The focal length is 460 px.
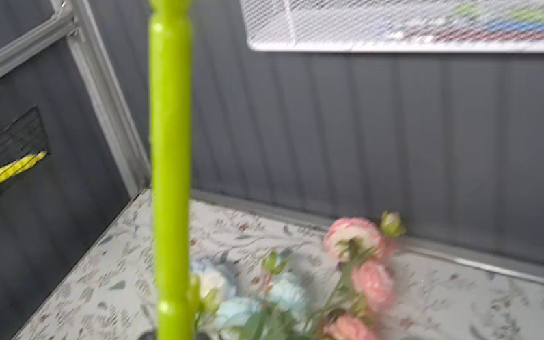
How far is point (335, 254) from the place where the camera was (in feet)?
2.45

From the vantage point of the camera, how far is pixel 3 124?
27.59 inches

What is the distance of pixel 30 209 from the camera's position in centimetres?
78.2

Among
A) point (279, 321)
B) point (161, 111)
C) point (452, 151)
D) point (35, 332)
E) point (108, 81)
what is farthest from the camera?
point (108, 81)

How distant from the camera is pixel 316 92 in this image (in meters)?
0.69

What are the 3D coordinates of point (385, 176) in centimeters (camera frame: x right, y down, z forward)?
(15.9, 0.4, 74.1)

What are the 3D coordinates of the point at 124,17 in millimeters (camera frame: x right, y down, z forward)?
(-262, -253, 761)

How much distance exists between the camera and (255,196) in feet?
2.95

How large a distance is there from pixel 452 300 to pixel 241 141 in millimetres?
374

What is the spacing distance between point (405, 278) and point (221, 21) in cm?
42.9

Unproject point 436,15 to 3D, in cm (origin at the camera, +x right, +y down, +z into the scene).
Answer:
(15.4, -14.3, 47.0)

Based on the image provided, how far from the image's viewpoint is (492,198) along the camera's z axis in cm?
68.6

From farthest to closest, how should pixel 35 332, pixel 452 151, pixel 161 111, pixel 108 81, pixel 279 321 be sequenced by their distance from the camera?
pixel 108 81
pixel 35 332
pixel 452 151
pixel 279 321
pixel 161 111

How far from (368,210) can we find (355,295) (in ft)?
0.59

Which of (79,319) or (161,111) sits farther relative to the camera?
(79,319)

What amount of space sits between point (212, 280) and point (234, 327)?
77 millimetres

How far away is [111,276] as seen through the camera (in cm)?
79.7

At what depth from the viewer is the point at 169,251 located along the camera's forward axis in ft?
0.23

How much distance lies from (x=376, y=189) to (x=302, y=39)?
0.33 metres

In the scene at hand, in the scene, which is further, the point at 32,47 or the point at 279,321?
the point at 32,47

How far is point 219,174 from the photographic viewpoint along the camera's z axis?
2.998 ft

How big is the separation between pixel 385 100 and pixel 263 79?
7.08 inches

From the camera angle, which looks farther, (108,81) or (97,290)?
(108,81)
